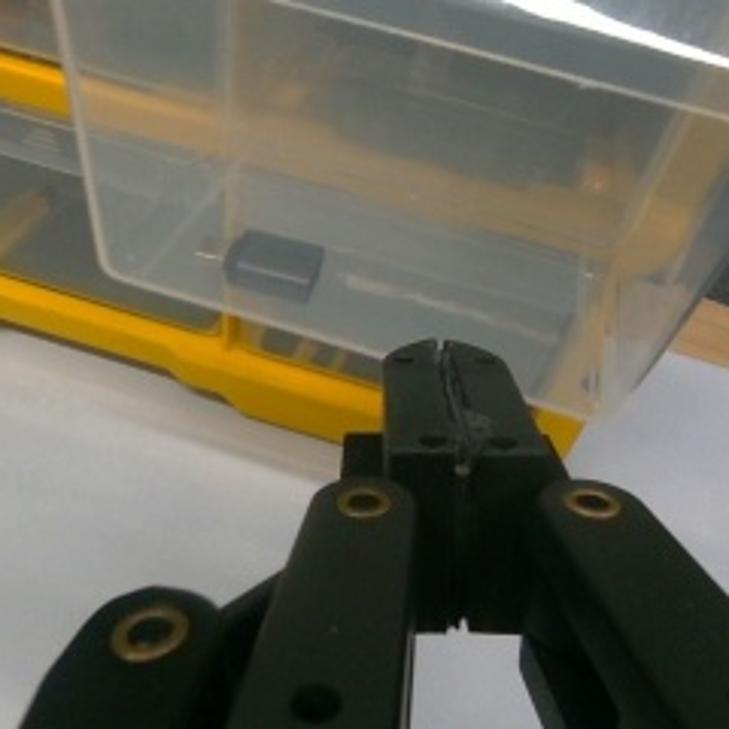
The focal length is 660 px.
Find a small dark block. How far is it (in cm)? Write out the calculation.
Pixel: (271, 262)
Endpoints: (230, 255), (316, 276)
Size in pixels = sqrt((316 - 230)^2 + (276 - 255)^2) = 89 px
True size ≈ 1.9 cm
Distance from the camera = focal length * true size / size in pixels = 660 * 1.9 / 89 = 14.1 cm
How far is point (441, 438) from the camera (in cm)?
8.4
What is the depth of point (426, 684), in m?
0.206
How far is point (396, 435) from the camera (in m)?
0.084
